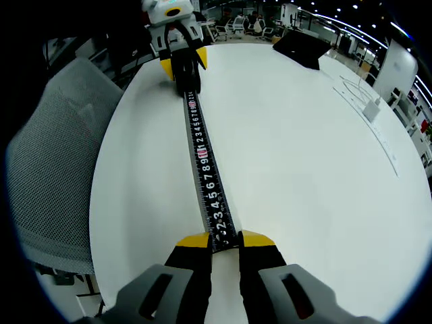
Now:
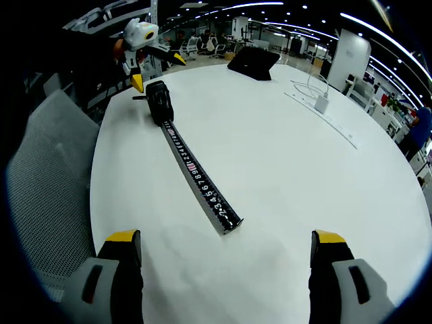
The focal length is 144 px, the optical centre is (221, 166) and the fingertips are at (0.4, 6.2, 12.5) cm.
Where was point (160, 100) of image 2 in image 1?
[184, 67]
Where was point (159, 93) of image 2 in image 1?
[185, 60]
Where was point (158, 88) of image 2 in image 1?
[185, 56]
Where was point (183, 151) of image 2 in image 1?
[199, 130]
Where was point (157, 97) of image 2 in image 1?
[181, 63]
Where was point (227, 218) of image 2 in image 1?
[224, 234]
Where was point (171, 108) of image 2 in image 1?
[198, 77]
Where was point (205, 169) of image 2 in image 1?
[218, 159]
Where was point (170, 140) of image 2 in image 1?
[187, 115]
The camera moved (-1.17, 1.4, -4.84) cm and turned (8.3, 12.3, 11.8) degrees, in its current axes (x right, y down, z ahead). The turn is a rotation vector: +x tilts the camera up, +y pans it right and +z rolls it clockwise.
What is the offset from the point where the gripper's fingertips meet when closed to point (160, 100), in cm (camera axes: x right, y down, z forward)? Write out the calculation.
In image 1: (184, 67)
Lens distortion: large, but it has little effect on this depth
With the camera's turn undone = (184, 67) rotated by (-8.3, -12.3, -11.8) degrees = (135, 100)
Disparity in x = 135 - 160 = -25 px
Pixels from centre = 135 - 221 = -86 px
Depth = (focal length × move right - pixels from centre × move ahead) / disparity = (144 × (-1.17) - (-86) × (-4.84)) / (-25) = (-168.48 - 416.24) / (-25) = -584.72 / (-25) = 23.4 cm
Right of the camera ≈ -11.4 cm
Down from the camera ≈ -12.3 cm
From the fingertips = (right, down, depth) - fingertips = (-11.4, -12.3, 23.4) - (0.4, 6.2, 12.5) = (-11.8, -18.5, 10.9) cm
If I closed now, would that point be between the fingertips? no
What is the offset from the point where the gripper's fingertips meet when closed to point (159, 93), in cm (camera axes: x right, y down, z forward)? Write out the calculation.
In image 1: (185, 60)
Lens distortion: large, but it has little effect on this depth
With the camera's turn undone = (185, 60) rotated by (-8.3, -12.3, -11.8) degrees = (135, 94)
Disparity in x = 135 - 159 = -24 px
Pixels from centre = 135 - 221 = -86 px
Depth = (focal length × move right - pixels from centre × move ahead) / disparity = (144 × (-1.17) - (-86) × (-4.84)) / (-24) = (-168.48 - 416.24) / (-24) = -584.72 / (-24) = 24.4 cm
Right of the camera ≈ -12.5 cm
Down from the camera ≈ -14.7 cm
From the fingertips = (right, down, depth) - fingertips = (-12.5, -14.7, 24.4) - (0.4, 6.2, 12.5) = (-12.9, -20.9, 11.9) cm
If I closed now, would that point be between the fingertips? no
